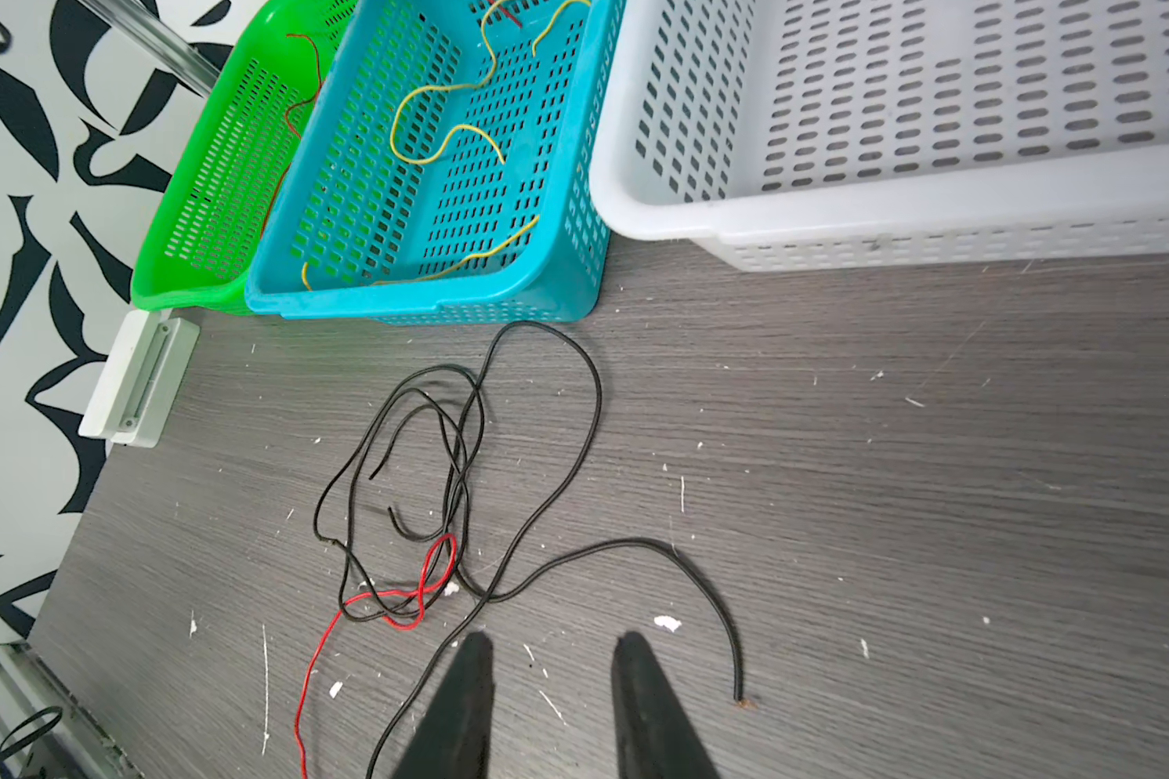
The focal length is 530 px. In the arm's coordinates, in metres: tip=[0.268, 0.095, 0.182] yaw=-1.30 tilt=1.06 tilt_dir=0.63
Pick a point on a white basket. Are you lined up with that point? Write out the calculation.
White basket: pixel (921, 70)
Spot straight below the gripper: (779, 657)
Offset right in the picture: about 0.120 m
Offset up in the picture: about 0.251 m
Picture right, in the arm's axes = (cos(yaw), sin(yaw)) = (cos(-1.30), sin(-1.30)) = (0.267, -0.964)
Picture up, in the arm's axes = (-sin(yaw), cos(yaw)) = (0.964, 0.267)
Move = offset right * picture right + offset up * picture up = 0.120 * (0.267, -0.964) + 0.251 * (0.964, 0.267) = (0.274, -0.049) m
Target = tip + move = (0.268, 0.095) + (0.274, -0.049) = (0.542, 0.046) m
Length of the move = sqrt(0.274^2 + (-0.049)^2) = 0.278 m
Lined up (within 0.02 m)? 0.278 >= 0.02, so no
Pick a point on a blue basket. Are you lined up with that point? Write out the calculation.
Blue basket: pixel (372, 218)
Spot straight below the gripper: (779, 657)
Offset right in the picture: about -0.249 m
Offset up in the picture: about 0.290 m
Picture right, in the arm's axes = (cos(yaw), sin(yaw)) = (cos(-1.30), sin(-1.30)) = (0.267, -0.964)
Picture up, in the arm's axes = (-sin(yaw), cos(yaw)) = (0.964, 0.267)
Move = offset right * picture right + offset up * picture up = -0.249 * (0.267, -0.964) + 0.290 * (0.964, 0.267) = (0.213, 0.317) m
Target = tip + move = (0.268, 0.095) + (0.213, 0.317) = (0.481, 0.412) m
Length of the move = sqrt(0.213^2 + 0.317^2) = 0.382 m
Lined up (within 0.02 m)? 0.382 >= 0.02, so no
